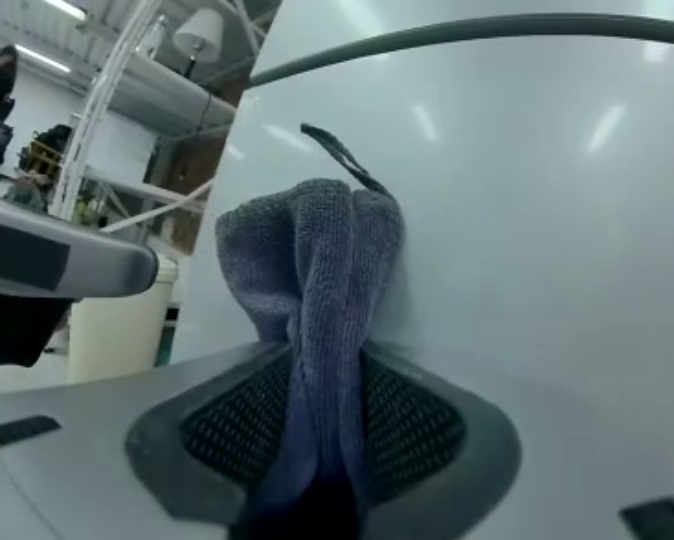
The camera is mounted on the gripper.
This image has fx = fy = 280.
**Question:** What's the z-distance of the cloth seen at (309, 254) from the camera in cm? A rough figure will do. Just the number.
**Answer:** 10

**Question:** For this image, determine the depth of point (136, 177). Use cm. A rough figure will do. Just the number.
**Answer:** 104

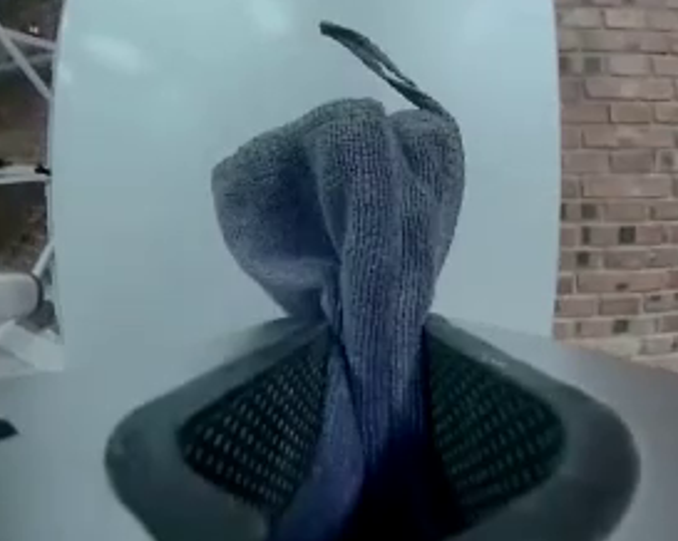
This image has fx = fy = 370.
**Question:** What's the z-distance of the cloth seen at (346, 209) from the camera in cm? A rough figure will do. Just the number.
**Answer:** 10

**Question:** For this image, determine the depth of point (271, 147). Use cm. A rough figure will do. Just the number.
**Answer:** 11

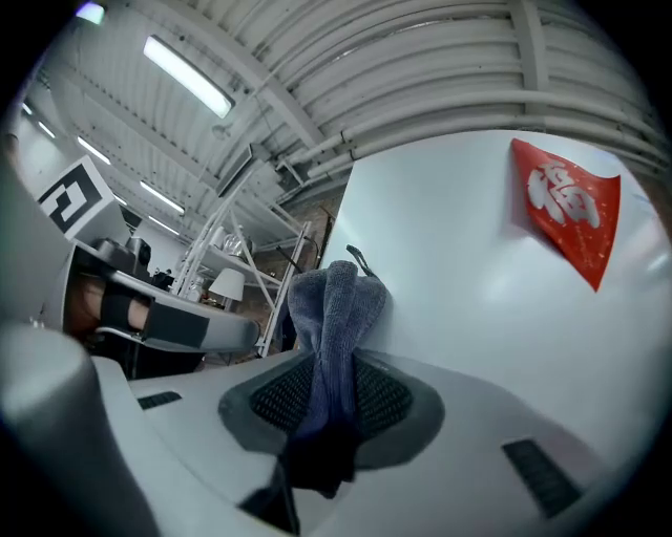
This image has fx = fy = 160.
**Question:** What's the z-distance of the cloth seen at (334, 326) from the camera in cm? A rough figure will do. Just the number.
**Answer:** 10

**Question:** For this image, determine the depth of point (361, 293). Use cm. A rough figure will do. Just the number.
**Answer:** 11

